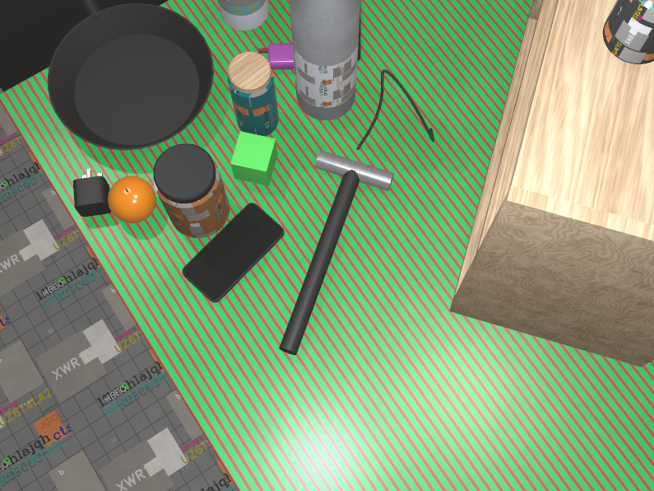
The z-distance from the camera to the jar at column 253, row 93 is 115cm.
Checking the charger at column 91, row 195 against the surface at column 153, row 478, the farther from the camera turns out to be the surface at column 153, row 478.
The direct distance between the jar at column 253, row 93 and the surface at column 66, row 326 works out to 118cm.
The surface at column 422, row 137 is more remote from the camera than the surface at column 623, row 175 by 47cm.
Of the surface at column 66, row 326 and the surface at column 155, row 123, the camera is closer to the surface at column 155, row 123.
